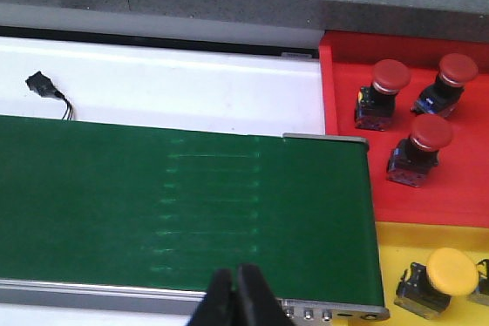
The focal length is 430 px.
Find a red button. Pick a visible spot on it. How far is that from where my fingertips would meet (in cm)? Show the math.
Where the fingertips would meet: pixel (240, 300), depth ≈ 11.7 cm
Red button: pixel (431, 130), depth ≈ 39.0 cm
Ahead = object depth - fingertip depth = 39.0 - 11.7 = 27.3 cm
Right of the fingertips ≈ 17.5 cm
Down from the fingertips ≈ -8.1 cm
Straight-line distance = sqrt(ahead^2 + right^2 + down^2) = sqrt(27.3^2 + 17.5^2 + (-8.1)^2) = 33.4 cm
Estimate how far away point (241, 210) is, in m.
0.353
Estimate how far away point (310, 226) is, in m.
0.348
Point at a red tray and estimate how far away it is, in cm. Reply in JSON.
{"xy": [468, 191], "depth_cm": 44.5}
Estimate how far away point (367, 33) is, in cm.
48.8
